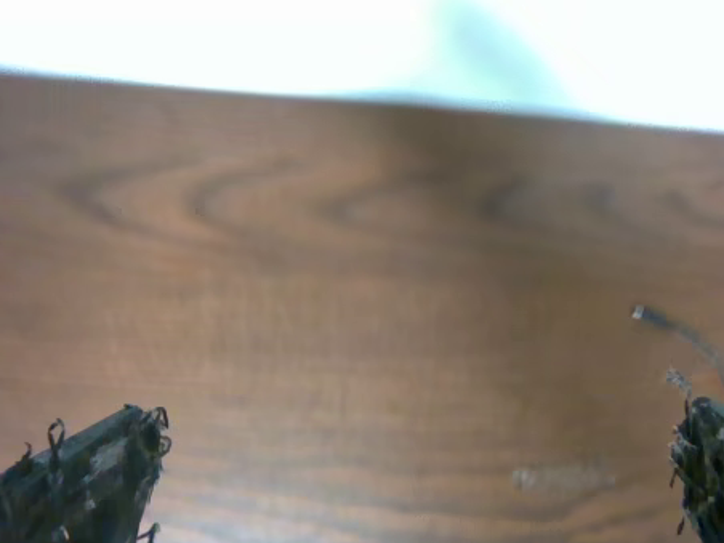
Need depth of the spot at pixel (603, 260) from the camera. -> The distance between the lens and the spot at pixel (603, 260) is 42.7cm.
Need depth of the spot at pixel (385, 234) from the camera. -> The distance between the lens and the spot at pixel (385, 234) is 42.7cm.
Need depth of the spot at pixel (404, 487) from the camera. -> The distance between the lens and the spot at pixel (404, 487) is 37.7cm.
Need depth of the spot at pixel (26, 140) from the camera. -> The distance between the lens and the spot at pixel (26, 140) is 43.9cm.
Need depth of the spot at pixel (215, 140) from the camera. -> The distance between the lens and the spot at pixel (215, 140) is 44.4cm.
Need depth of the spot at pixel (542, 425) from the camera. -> The distance between the lens and the spot at pixel (542, 425) is 39.1cm.
